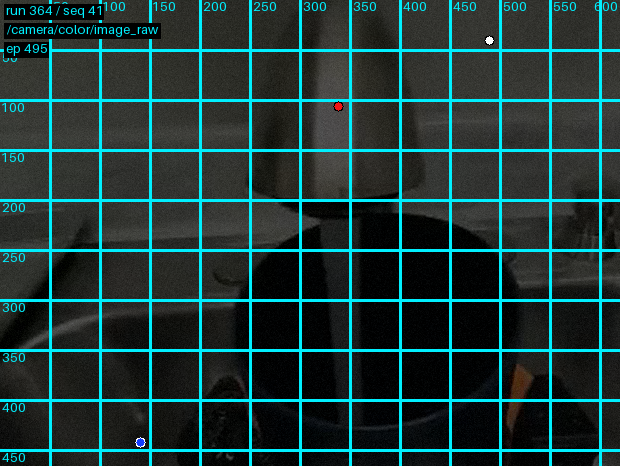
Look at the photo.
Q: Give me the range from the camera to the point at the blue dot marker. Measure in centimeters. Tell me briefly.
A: Looks like 37.6 centimeters.
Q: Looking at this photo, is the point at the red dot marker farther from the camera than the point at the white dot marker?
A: no
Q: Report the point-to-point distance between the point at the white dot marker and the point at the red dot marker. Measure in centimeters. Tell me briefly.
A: It's about 33.9 centimeters.
